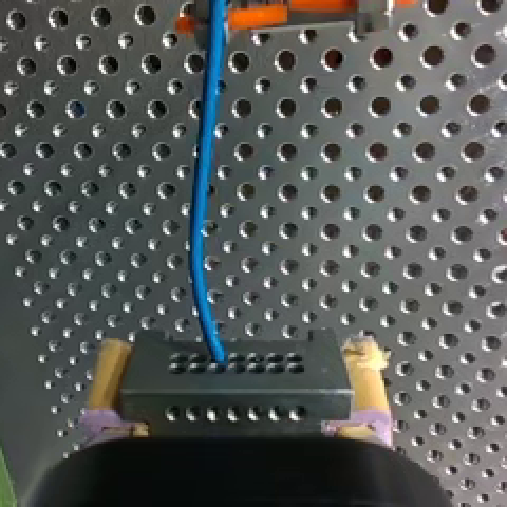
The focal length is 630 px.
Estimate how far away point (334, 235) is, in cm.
31.0
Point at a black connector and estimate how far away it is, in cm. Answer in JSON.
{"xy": [235, 374], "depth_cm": 11.7}
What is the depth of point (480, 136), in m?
0.271
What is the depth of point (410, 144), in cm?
27.8
